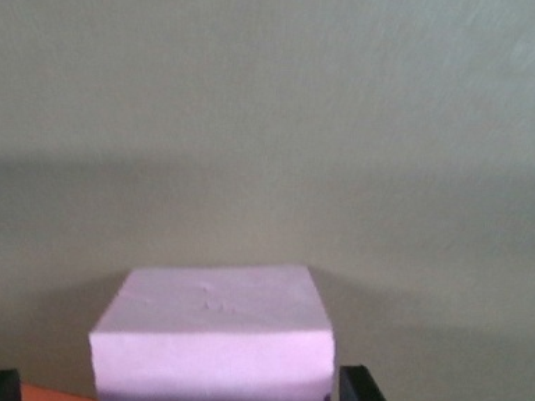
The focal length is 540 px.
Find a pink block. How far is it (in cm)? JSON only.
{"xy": [216, 357], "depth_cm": 13.8}
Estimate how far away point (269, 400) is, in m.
0.14
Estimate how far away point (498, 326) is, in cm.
19.7
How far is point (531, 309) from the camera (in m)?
0.20
